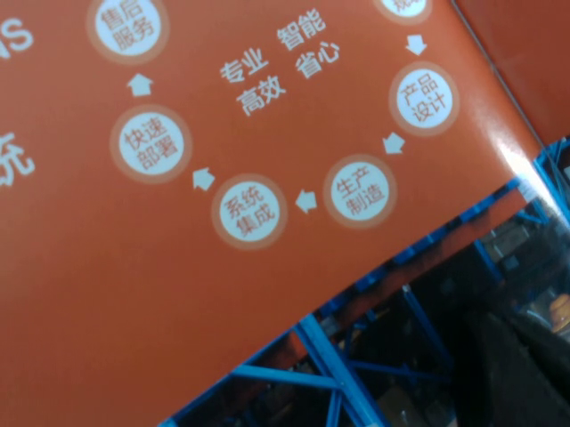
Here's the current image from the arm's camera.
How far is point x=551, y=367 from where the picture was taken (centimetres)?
Point x=551, y=367 is at a depth of 8.9 cm.
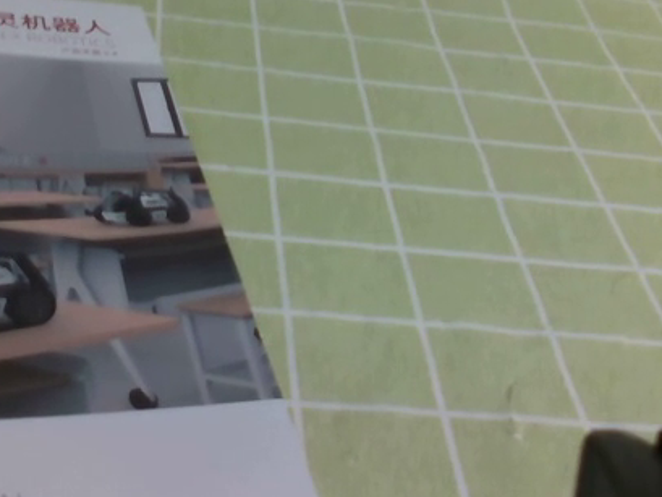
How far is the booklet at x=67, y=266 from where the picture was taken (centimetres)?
The booklet at x=67, y=266 is at a depth of 35.3 cm.
